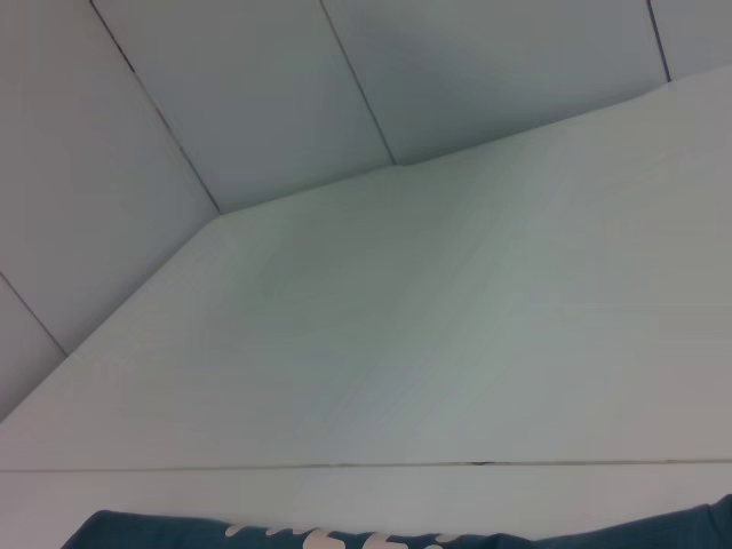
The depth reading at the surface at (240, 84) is 42.1 inches.
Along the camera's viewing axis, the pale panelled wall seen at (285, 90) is 41.0 inches out.
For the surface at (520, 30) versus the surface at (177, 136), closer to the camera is the surface at (520, 30).
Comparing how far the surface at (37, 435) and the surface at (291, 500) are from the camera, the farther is the surface at (37, 435).
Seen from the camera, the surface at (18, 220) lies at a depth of 38.7 inches.
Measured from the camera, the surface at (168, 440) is 26.1 inches away.
